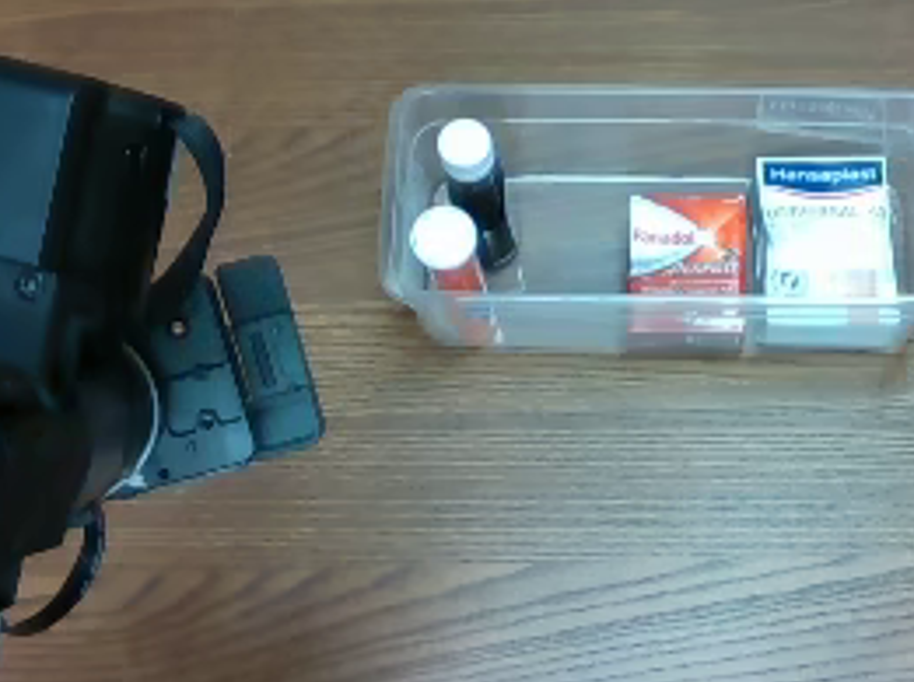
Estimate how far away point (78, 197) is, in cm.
41.0
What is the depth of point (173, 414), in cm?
52.0
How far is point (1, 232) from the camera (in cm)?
39.2
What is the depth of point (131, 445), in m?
0.468
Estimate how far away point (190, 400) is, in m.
0.520
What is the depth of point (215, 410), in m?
0.521
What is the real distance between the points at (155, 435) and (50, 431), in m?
0.132
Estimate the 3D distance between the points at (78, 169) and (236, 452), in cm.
14.1
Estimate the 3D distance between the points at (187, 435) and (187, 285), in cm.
4.9
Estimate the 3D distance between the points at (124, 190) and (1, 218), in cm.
3.6
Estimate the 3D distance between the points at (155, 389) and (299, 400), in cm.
5.4
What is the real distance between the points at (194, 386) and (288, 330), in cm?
3.9
